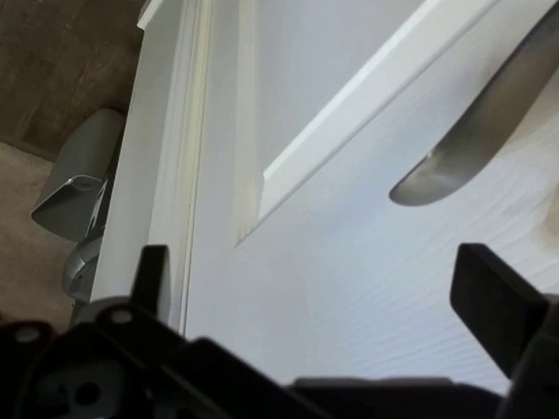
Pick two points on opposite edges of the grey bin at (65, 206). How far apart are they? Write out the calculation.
True size: about 34.4 cm
Edges: (55, 233), (101, 109)
Size in the image = sqrt((101 - 55)^2 + (233 - 109)^2) = 132 px
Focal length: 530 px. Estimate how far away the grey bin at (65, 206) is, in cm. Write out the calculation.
Depth = focal length * true size / size in the image = 530 * 34.4 / 132 = 138.1 cm
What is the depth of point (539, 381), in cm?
8.8
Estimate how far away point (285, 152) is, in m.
0.383
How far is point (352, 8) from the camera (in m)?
0.369
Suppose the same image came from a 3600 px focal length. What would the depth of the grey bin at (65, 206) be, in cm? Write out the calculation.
Depth = focal length * true size / size in the image = 3600 * 34.4 / 132 = 938.2 cm
